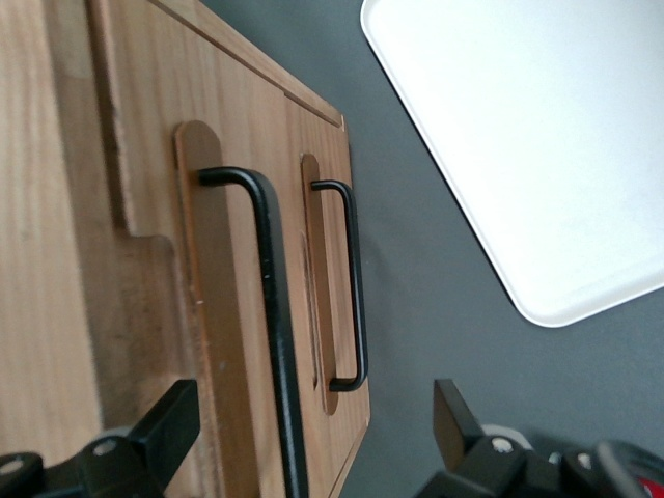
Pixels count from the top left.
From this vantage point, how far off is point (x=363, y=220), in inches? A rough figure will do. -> Maybe 17 inches.
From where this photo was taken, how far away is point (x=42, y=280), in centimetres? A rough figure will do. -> Maybe 13 centimetres.
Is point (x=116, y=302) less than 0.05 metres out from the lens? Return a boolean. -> false
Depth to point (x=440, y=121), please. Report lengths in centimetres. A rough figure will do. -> Roughly 40 centimetres from the viewpoint.
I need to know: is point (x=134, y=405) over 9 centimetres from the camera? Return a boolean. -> true
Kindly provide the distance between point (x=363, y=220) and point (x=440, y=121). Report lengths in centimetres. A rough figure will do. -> ~13 centimetres
